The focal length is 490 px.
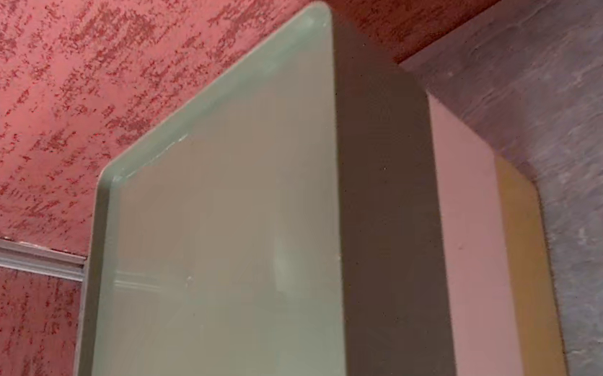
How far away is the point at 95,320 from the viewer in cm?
28.3

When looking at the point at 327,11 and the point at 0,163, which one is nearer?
the point at 327,11

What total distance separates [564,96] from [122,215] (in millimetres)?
298

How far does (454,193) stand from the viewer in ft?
0.767

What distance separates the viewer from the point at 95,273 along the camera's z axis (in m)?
0.295

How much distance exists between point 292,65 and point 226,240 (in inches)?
2.89

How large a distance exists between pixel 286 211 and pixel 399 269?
0.047 metres

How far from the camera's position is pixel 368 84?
202mm

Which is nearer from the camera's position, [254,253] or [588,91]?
[254,253]

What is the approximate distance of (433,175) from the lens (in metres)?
0.222

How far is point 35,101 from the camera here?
1.669ft

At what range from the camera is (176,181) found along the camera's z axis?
0.258 m

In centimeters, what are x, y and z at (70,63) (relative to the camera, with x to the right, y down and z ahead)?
(-21.3, -10.3, 46.3)

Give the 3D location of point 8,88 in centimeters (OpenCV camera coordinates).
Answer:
(-28.9, -8.7, 48.9)

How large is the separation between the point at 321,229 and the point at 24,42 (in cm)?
38.6

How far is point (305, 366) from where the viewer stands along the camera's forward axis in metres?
0.159

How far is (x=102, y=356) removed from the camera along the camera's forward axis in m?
0.266

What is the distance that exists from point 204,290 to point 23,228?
0.692 metres

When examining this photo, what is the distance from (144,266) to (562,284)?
256 millimetres

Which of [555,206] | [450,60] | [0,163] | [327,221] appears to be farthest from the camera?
[0,163]

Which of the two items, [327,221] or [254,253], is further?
[254,253]

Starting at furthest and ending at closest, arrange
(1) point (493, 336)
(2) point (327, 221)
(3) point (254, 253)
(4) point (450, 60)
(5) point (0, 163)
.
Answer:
(5) point (0, 163) > (4) point (450, 60) > (1) point (493, 336) > (3) point (254, 253) > (2) point (327, 221)

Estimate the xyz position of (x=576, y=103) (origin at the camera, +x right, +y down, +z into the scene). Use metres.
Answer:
(0.181, -0.049, 0.337)
